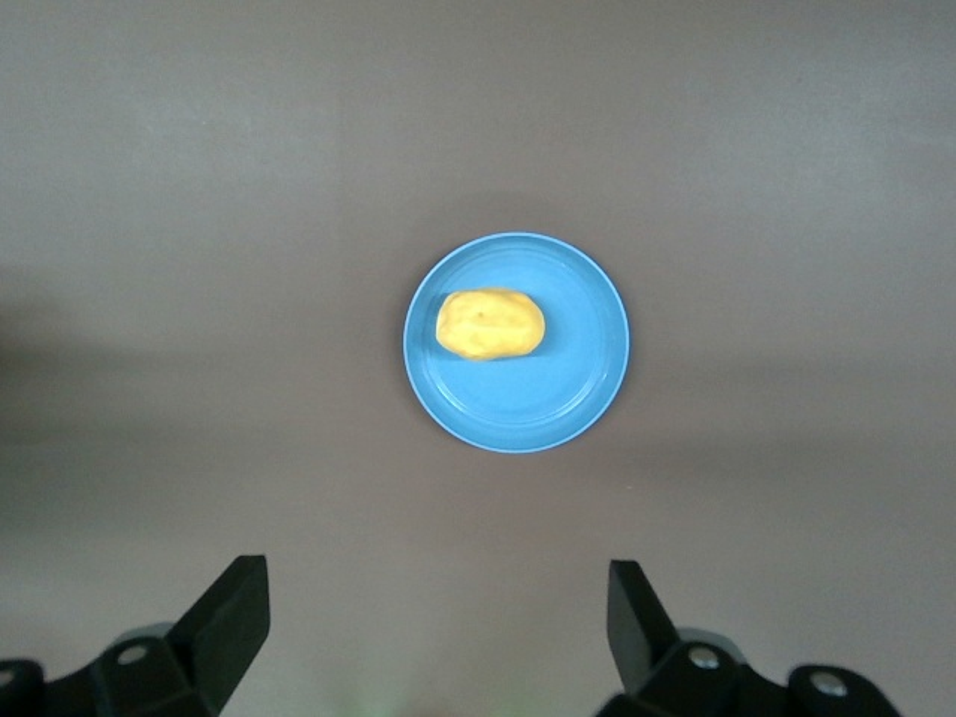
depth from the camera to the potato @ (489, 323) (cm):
47.4
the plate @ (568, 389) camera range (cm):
54.0
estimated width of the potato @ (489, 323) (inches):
2.3
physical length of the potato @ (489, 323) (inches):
3.5
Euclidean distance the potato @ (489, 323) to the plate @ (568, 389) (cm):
11.5
